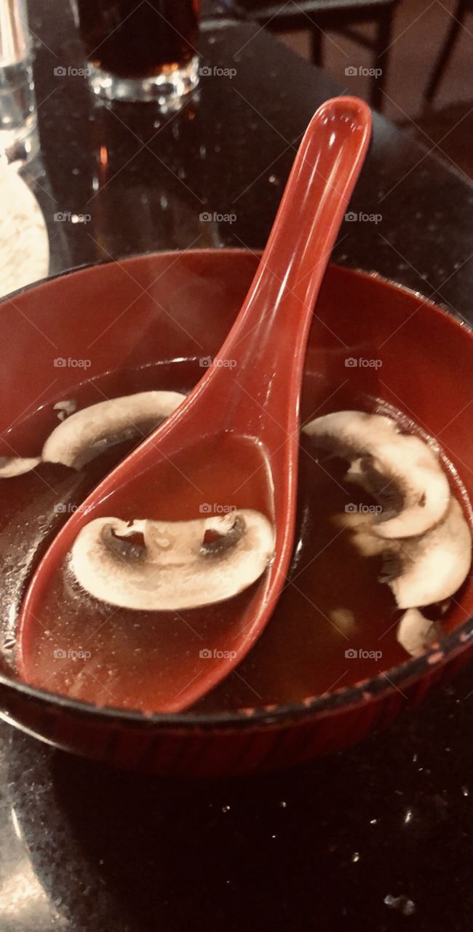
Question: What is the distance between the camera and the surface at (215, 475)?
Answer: 22.4 centimetres

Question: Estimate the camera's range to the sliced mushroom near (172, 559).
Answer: 20.7 centimetres

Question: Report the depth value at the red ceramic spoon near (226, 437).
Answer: 23.2 centimetres

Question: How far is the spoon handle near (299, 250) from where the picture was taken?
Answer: 23.5 centimetres

